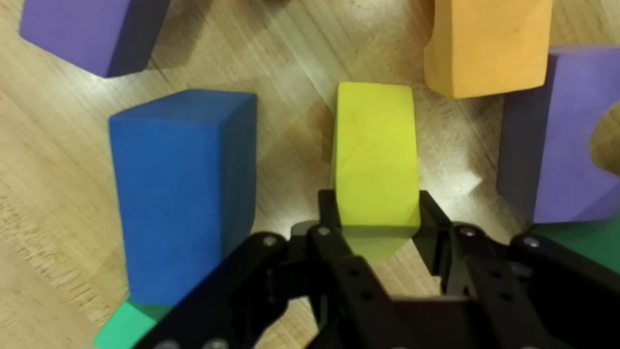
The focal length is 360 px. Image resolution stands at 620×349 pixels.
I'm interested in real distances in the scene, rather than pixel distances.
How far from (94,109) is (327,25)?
133 mm

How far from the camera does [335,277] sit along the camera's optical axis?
0.304 ft

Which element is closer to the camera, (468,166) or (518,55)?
(518,55)

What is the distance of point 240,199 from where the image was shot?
0.159 metres

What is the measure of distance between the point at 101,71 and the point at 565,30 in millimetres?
214

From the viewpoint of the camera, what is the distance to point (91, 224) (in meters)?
0.218

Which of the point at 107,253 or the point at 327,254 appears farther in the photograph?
the point at 107,253

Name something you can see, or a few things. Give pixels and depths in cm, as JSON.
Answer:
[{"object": "orange arch block", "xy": [499, 48], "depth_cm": 14.0}, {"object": "yellow block", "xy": [377, 145], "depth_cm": 16.4}, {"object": "curved cutout", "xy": [577, 140], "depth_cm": 15.1}, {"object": "tall blue block", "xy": [169, 194], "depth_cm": 12.4}]

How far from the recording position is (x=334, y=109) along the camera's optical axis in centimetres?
18.9

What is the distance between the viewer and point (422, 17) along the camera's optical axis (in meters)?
0.172

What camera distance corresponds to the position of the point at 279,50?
0.180 meters

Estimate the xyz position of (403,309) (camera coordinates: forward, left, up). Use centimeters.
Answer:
(9.0, -2.3, -3.4)

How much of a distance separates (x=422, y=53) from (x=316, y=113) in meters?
0.061

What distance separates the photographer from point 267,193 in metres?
0.207

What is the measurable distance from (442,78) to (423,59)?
0.029 metres

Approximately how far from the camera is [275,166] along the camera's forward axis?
20.1cm

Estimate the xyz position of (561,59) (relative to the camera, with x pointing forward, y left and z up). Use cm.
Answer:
(14.1, -9.9, 4.6)

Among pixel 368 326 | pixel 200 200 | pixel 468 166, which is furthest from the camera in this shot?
pixel 468 166
